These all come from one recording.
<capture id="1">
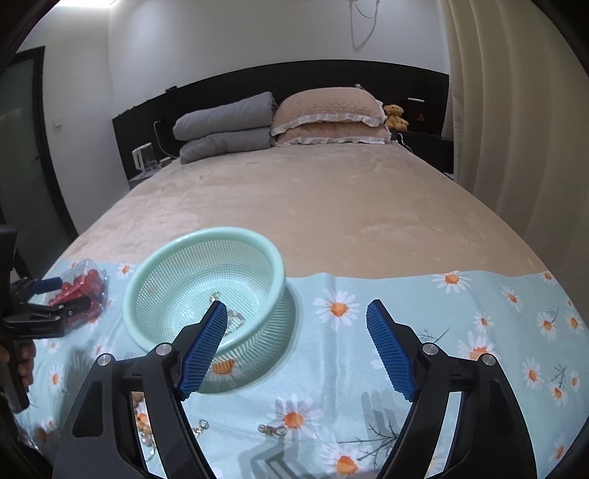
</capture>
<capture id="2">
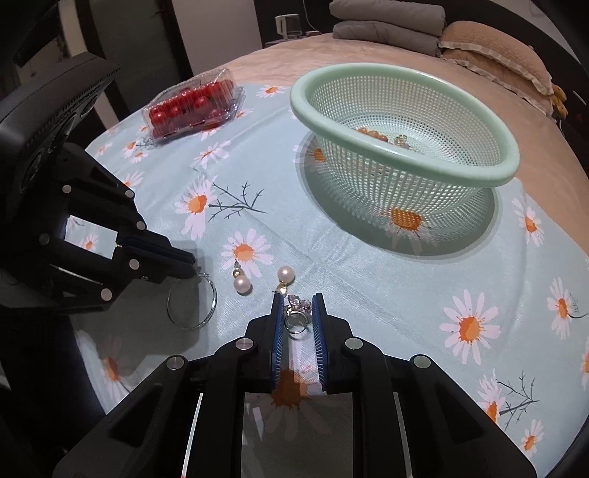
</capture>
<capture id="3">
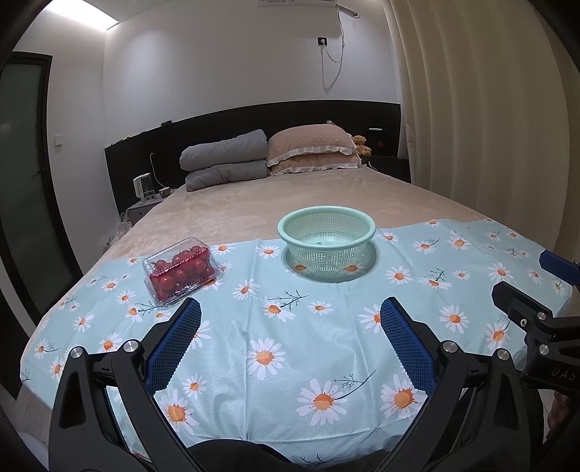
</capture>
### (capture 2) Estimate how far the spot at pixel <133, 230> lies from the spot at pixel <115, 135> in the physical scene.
The vector from the spot at pixel <115, 135> to the spot at pixel <133, 230> has a length of 517 mm.

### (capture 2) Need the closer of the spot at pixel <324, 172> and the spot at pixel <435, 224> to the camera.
For the spot at pixel <324, 172> versus the spot at pixel <435, 224>, closer to the camera is the spot at pixel <435, 224>.

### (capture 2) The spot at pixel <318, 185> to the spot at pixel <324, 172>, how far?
The 3D distance between the spot at pixel <318, 185> and the spot at pixel <324, 172> comes to 19 mm.

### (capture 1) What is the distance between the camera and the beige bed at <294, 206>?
The distance from the camera to the beige bed at <294, 206> is 529 mm.

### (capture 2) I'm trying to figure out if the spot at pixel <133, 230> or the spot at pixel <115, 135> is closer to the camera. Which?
Looking at the spot at pixel <133, 230> and the spot at pixel <115, 135>, the camera sits closer to the spot at pixel <133, 230>.

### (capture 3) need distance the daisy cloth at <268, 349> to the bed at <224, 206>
Between the daisy cloth at <268, 349> and the bed at <224, 206>, the distance is 743 mm.

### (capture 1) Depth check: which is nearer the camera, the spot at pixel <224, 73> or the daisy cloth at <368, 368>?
Between the daisy cloth at <368, 368> and the spot at pixel <224, 73>, the nearer to the camera turns out to be the daisy cloth at <368, 368>.

